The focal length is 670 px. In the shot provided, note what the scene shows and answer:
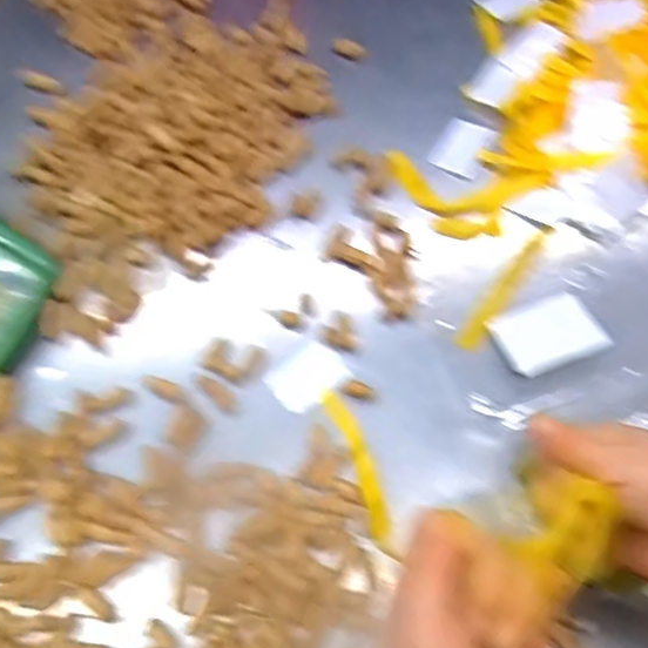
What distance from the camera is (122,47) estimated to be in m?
0.710

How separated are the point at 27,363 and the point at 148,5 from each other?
0.407 m

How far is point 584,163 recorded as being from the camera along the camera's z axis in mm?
593

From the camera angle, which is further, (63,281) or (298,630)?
(63,281)

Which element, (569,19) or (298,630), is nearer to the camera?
(298,630)

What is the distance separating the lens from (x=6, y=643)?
1.637 ft

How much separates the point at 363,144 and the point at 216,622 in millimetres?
445

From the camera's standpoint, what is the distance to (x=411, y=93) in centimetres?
67.6

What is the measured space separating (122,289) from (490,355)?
0.334m

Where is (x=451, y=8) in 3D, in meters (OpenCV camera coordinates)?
(0.132, -0.327, 0.693)

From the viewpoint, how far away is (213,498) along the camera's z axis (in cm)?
54.4

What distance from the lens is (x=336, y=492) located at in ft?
1.740

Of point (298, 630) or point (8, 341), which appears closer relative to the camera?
point (298, 630)

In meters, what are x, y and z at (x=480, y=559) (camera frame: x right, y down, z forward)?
(0.071, 0.106, 0.300)

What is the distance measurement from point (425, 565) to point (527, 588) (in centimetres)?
5.0

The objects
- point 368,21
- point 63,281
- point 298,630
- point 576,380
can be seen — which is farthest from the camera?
point 368,21

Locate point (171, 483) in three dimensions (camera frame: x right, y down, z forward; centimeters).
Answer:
(-12.4, 12.9, 54.3)

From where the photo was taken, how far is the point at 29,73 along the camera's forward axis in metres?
0.699

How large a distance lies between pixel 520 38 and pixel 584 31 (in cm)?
6.1

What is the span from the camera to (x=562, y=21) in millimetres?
666

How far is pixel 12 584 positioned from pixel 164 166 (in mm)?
383

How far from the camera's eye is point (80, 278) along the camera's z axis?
2.030 feet

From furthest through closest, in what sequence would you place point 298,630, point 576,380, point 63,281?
point 63,281
point 576,380
point 298,630
